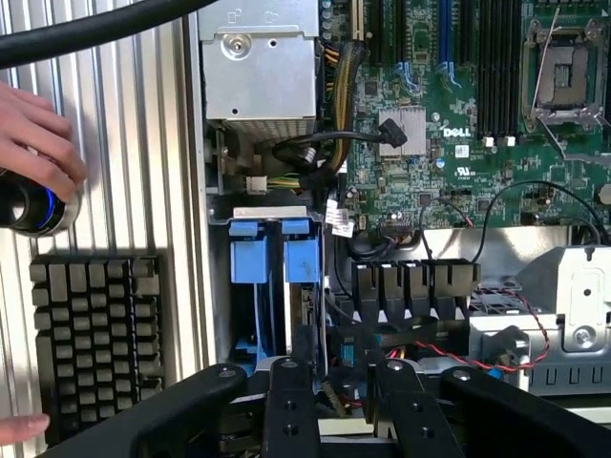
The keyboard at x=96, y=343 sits 36.8 centimetres from the camera.
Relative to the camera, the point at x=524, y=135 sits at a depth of 36.4 centimetres.
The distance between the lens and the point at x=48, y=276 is 36.3 centimetres.
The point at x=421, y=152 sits 35.4 centimetres from the camera.
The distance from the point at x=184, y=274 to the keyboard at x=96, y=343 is 10.7 centimetres.
